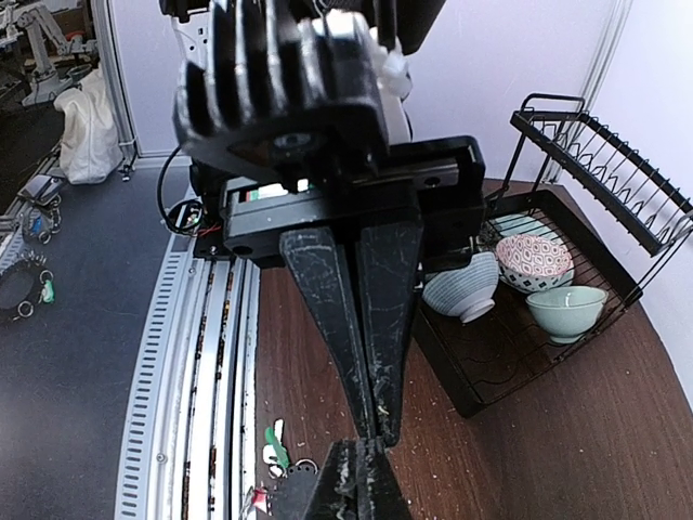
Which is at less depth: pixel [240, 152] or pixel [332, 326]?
pixel [240, 152]
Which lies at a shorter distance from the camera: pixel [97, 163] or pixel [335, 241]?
pixel [335, 241]
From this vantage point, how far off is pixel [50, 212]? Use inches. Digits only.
21.8
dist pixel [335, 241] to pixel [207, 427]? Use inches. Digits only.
14.0
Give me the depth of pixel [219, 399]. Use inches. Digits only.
15.5
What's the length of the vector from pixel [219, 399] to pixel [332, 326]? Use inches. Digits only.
13.7
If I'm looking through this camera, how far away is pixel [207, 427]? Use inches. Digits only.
14.5
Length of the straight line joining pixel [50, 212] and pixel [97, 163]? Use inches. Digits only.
5.5
